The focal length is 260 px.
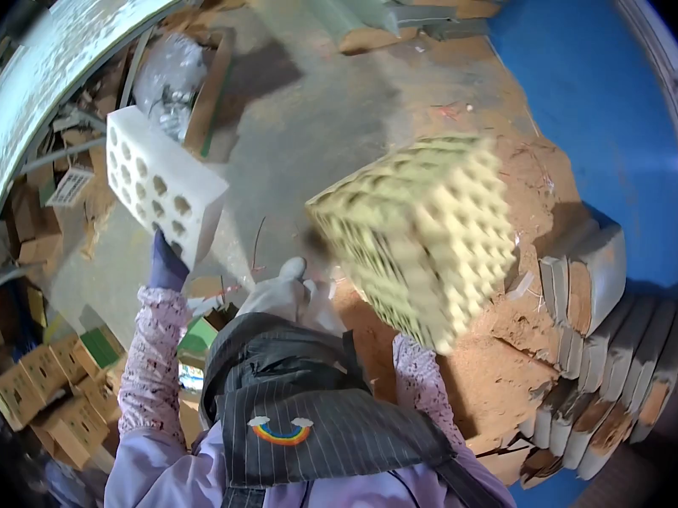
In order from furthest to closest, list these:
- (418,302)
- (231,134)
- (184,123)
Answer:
(231,134)
(184,123)
(418,302)

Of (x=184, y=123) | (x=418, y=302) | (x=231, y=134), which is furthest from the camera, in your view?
(x=231, y=134)

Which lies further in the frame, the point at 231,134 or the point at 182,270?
the point at 231,134

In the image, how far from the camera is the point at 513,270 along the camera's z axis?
152.8cm

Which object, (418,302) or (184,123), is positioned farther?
(184,123)

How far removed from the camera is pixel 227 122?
1.151m

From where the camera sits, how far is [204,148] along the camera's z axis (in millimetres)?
1114

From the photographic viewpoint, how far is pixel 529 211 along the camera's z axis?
1421 mm

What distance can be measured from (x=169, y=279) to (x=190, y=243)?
72 millimetres

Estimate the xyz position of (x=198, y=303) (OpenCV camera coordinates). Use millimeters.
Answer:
(-698, 250, 1148)

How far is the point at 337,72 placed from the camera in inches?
46.75

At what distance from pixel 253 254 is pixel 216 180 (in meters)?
0.991

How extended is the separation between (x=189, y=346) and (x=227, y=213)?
0.677 m

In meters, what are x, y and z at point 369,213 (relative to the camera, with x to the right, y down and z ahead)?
(0.038, -0.051, 0.321)

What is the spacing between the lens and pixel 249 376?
0.374 meters

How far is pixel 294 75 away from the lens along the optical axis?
3.818 ft

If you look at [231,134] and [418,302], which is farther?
[231,134]

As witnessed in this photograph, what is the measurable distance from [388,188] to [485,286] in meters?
0.282

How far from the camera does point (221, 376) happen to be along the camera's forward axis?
0.391 metres

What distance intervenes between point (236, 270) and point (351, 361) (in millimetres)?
959

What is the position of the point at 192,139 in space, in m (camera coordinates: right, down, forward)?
(-0.645, -0.503, 0.935)

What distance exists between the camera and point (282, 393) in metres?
0.330

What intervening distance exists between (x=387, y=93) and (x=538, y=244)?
4.648 feet
